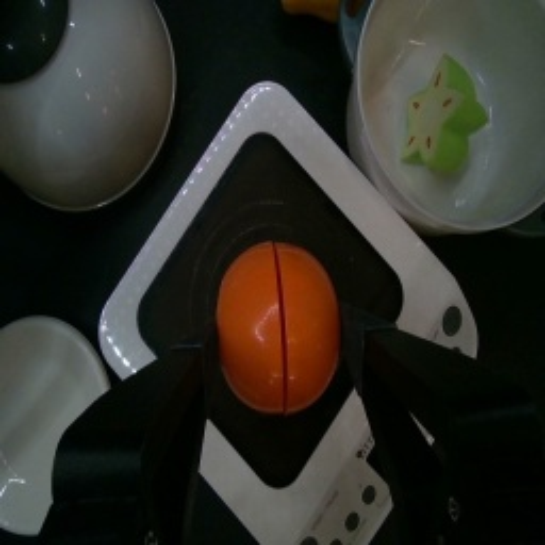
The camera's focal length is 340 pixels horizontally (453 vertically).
- straight-line distance pixel x=520, y=373 to pixel x=101, y=501 (m): 0.24
- line length pixel x=228, y=235 to pixel x=113, y=477 (m): 0.13
- sensor-to-pixel x=407, y=324 distance (m): 0.19
- pixel x=520, y=373 depth value (m): 0.21
- depth to pixel x=228, y=235 (m): 0.19
- dist pixel x=139, y=484 to pixel x=407, y=324 (m): 0.16
- pixel x=113, y=477 observed depth (m): 0.07
